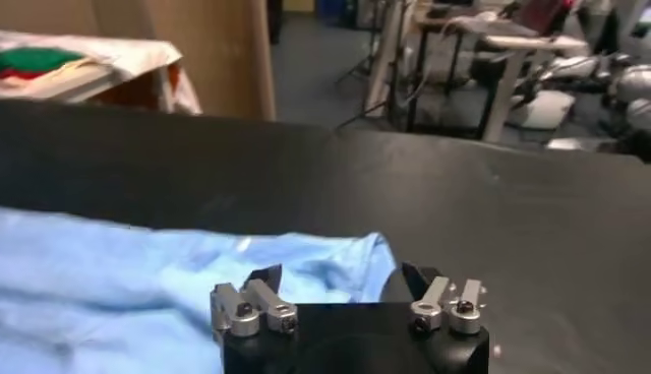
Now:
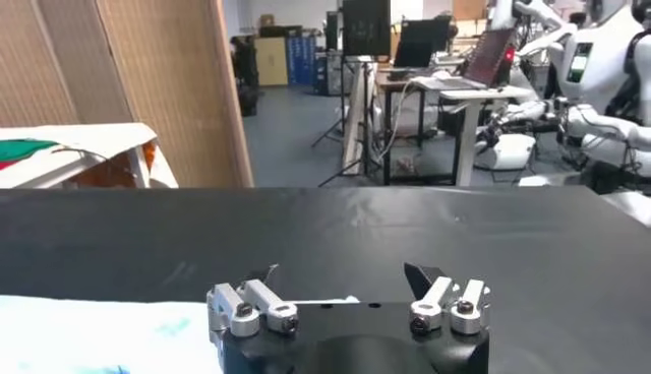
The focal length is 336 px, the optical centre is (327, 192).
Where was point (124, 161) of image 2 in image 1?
[149, 81]
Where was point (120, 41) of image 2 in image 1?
out of view
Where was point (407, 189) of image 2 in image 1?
[442, 140]
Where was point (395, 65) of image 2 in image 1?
[436, 1]
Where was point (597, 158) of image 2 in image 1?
[641, 126]
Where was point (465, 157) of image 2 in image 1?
[498, 110]
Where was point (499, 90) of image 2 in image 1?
[552, 40]
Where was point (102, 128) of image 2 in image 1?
[127, 44]
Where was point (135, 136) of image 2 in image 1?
[161, 56]
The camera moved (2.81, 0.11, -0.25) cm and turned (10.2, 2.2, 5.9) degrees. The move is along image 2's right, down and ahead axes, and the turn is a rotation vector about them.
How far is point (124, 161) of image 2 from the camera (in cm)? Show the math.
In image 1: (149, 81)
Lens distortion: small
With the camera's turn undone = (149, 81) rotated by (-10.2, -2.2, -5.9) degrees = (132, 161)
Disparity in x = 132 - 124 = 8 px, too small to triangulate
Depth ≈ 123.4 cm
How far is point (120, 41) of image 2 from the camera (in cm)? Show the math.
In image 1: out of view, so can't triangulate
Depth ≈ 161.1 cm
